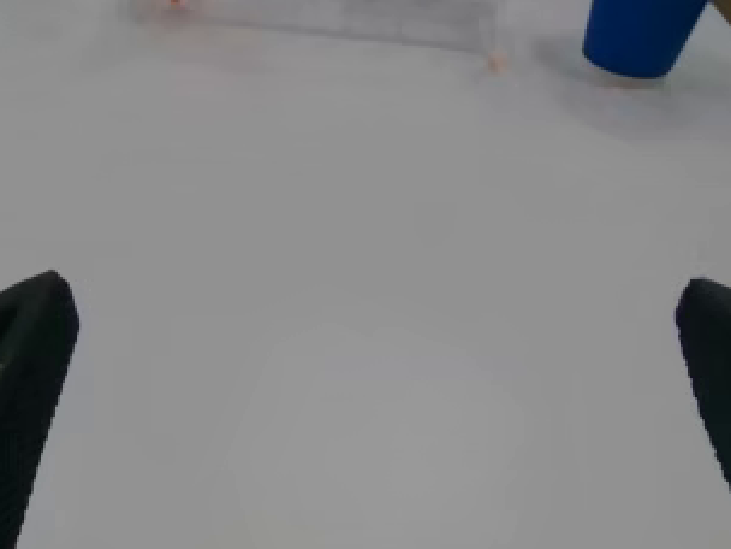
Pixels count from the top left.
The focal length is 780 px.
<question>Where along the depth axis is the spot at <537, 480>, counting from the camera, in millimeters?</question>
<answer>about 275 millimeters</answer>
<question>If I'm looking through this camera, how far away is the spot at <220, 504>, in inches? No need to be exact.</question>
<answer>about 10 inches</answer>
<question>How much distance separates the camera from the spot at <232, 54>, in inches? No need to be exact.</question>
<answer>about 19 inches</answer>
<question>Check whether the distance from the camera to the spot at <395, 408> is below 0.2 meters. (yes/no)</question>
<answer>no</answer>
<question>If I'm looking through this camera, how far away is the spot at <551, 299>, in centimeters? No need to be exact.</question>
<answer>about 35 centimeters</answer>
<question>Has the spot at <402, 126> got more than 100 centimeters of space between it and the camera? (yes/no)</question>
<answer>no</answer>
